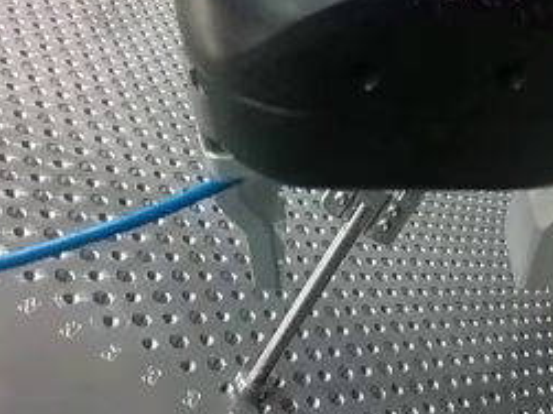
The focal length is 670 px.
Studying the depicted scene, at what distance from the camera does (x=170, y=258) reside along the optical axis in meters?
0.36

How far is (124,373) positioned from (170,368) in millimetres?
21

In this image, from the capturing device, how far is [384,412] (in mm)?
332

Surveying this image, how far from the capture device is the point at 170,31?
0.58 m

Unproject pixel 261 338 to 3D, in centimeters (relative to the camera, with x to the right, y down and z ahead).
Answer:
(-0.8, 6.7, 34.1)

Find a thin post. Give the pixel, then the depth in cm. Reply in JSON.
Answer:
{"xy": [300, 313], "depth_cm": 28.3}

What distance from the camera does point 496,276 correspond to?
49.6 centimetres

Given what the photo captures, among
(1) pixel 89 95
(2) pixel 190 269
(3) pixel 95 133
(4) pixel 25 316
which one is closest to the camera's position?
(4) pixel 25 316

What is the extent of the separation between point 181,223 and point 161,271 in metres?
0.05

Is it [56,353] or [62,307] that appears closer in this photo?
[56,353]

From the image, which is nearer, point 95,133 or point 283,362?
point 283,362

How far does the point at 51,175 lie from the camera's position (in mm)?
371

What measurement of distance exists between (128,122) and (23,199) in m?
0.12

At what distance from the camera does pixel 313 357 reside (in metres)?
0.35

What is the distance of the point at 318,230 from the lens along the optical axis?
0.44 m

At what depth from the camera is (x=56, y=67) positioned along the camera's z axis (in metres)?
0.46

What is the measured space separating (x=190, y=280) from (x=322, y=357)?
79 millimetres

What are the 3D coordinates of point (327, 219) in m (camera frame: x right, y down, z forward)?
(0.035, 0.008, 0.459)
